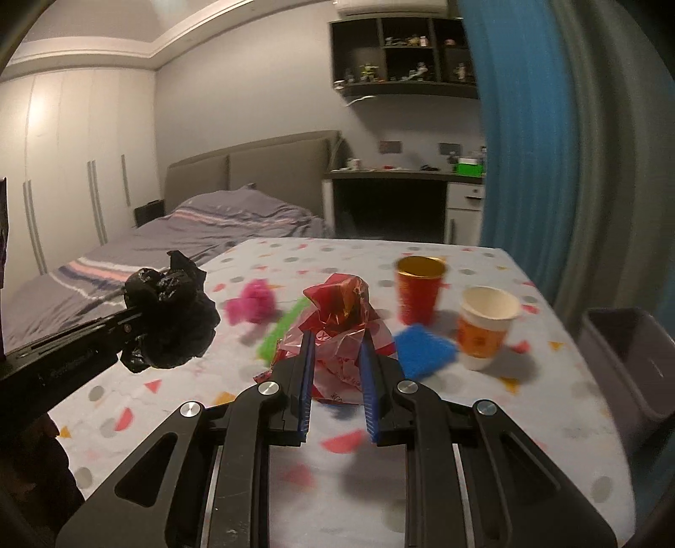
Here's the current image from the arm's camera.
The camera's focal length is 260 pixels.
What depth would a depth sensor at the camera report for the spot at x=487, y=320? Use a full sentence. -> The spot at x=487, y=320 sits 222 mm from the camera.
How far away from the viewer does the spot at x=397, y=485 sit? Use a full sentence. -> From where the picture was taken, the spot at x=397, y=485 is about 150 mm away.
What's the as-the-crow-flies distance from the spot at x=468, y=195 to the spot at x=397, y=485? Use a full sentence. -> The vector from the spot at x=468, y=195 to the spot at x=397, y=485 has a length of 1404 mm.
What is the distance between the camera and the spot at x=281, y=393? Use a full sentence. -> From the lens, the spot at x=281, y=393 is about 76 mm away.
